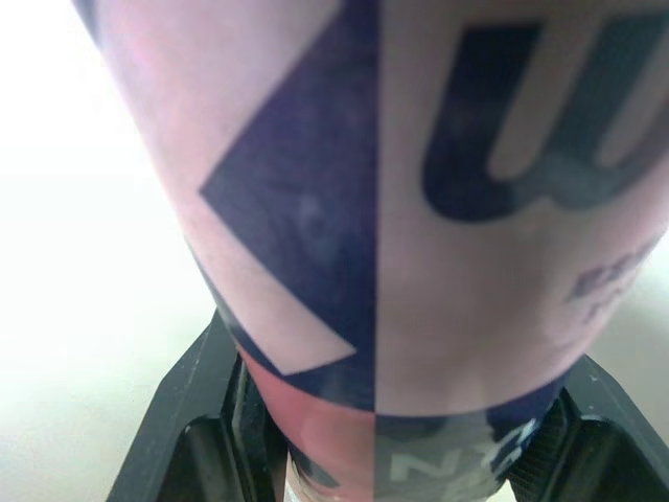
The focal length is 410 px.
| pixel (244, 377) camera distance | 0.064m |
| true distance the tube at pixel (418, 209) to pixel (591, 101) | 0.017m |
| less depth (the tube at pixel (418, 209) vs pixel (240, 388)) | the tube at pixel (418, 209) |
